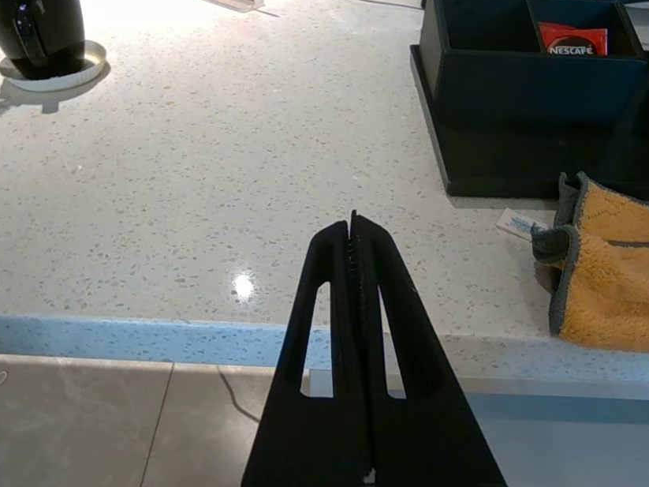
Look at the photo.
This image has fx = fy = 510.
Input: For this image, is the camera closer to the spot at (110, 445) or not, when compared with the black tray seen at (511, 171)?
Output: nope
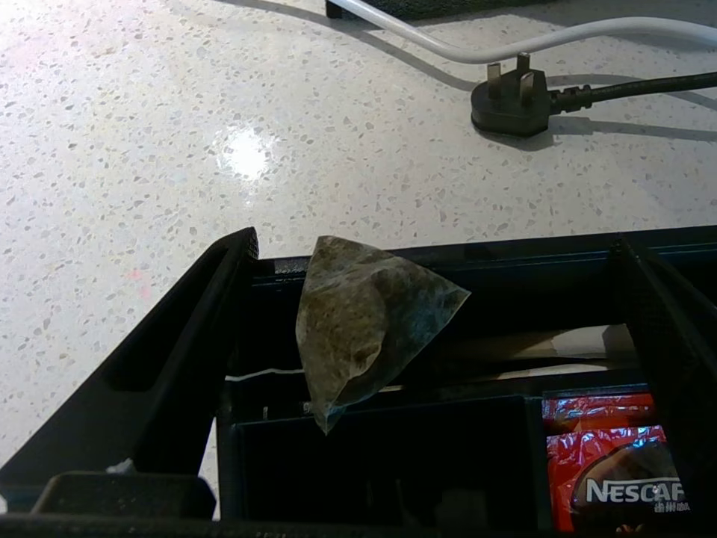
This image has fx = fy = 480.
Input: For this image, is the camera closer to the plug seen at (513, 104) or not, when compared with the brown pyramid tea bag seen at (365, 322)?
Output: nope
